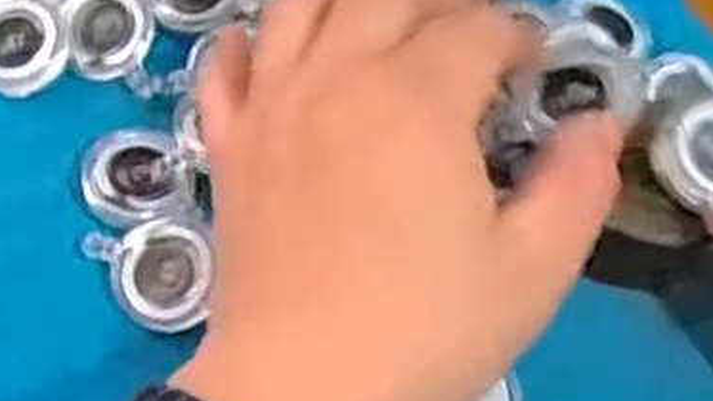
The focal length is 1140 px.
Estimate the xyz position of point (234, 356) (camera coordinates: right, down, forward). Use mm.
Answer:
(-26, 33, 241)

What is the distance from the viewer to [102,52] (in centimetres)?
34.6

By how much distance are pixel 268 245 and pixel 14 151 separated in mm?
115

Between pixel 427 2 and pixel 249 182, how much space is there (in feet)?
0.207

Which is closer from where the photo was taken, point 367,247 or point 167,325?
point 367,247

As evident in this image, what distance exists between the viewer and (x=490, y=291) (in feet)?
0.805

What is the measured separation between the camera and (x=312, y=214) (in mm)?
250

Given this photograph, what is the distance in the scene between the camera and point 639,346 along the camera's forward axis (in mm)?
308

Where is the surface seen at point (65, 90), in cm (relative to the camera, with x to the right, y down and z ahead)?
(-8.8, -3.3, 34.3)

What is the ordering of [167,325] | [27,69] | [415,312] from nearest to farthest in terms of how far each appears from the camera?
[415,312]
[167,325]
[27,69]

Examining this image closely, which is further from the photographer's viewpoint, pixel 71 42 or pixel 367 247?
pixel 71 42

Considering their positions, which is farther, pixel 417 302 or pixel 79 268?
pixel 79 268

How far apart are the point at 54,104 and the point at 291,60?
0.322ft

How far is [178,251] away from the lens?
30.9 centimetres

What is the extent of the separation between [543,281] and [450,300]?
22 mm

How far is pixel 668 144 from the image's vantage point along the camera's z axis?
29.7 cm

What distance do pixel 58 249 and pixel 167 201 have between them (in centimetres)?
3.3

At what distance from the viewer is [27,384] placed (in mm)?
292

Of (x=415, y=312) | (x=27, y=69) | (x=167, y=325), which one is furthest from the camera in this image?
(x=27, y=69)

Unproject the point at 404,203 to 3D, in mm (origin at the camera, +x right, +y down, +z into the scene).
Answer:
(10, 1, 244)

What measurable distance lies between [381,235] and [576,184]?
0.158 ft

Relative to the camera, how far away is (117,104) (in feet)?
1.117

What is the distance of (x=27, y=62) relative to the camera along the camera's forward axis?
1.105 feet
